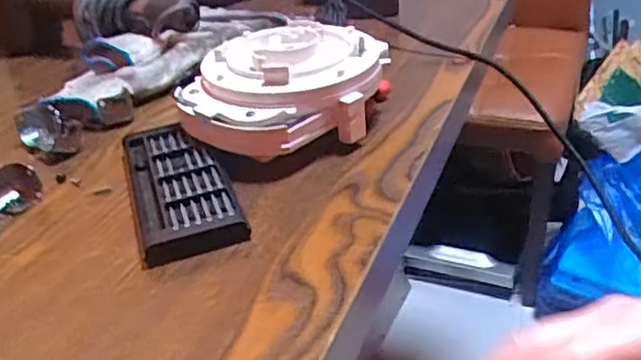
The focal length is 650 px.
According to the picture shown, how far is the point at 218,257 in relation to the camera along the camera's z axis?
0.388 metres

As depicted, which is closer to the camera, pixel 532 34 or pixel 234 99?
pixel 234 99

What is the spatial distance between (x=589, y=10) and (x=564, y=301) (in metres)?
0.698

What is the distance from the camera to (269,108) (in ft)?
1.481

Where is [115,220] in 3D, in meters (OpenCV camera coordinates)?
(-0.135, 0.027, 0.430)

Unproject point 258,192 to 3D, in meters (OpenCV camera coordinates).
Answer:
(-0.043, 0.008, 0.443)

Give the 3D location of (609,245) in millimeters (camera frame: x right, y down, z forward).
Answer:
(514, 116, 1157)

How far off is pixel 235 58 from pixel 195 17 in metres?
0.167

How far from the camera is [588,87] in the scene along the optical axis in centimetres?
151.5

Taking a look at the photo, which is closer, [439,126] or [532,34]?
[439,126]

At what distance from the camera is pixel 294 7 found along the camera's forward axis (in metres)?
0.726

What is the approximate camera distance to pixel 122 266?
0.389 m

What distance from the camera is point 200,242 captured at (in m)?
0.390

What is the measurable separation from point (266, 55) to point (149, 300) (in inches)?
7.77

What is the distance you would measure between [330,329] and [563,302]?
1.010 meters

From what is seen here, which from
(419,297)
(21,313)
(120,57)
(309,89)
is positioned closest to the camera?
(21,313)

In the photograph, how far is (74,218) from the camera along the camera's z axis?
0.437m

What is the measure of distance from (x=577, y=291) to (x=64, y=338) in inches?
40.78

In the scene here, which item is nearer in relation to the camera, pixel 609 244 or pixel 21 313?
pixel 21 313

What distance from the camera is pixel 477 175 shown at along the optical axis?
1.413m

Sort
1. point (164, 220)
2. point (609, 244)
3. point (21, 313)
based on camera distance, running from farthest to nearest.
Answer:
point (609, 244) → point (164, 220) → point (21, 313)

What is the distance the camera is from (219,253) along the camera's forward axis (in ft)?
1.281

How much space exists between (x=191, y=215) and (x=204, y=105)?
99mm
